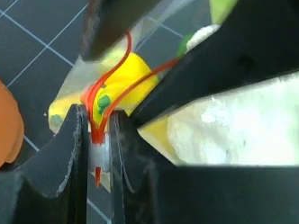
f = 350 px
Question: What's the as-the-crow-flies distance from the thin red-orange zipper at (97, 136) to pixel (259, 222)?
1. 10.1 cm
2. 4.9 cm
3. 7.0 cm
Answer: 1

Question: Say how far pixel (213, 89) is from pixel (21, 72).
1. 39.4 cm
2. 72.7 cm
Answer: 1

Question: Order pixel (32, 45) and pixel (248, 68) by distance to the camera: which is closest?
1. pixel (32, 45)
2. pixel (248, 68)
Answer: 2

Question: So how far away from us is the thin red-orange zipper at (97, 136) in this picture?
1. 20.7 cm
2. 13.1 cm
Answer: 2

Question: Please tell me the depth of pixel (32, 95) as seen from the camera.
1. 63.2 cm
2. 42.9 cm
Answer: 2

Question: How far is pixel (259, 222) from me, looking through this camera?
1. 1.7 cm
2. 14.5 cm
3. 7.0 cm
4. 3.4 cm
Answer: 4

